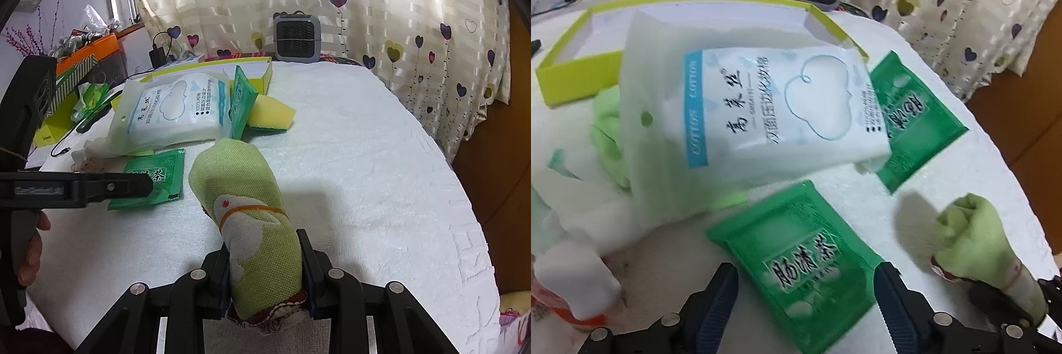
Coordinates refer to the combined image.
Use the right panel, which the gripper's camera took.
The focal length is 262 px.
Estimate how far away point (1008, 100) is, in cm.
70.4
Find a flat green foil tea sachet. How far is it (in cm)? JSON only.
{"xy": [800, 266], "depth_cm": 12.0}
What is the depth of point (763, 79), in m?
0.118
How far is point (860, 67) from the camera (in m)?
0.132
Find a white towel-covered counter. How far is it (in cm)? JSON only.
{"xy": [954, 166], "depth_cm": 23.2}
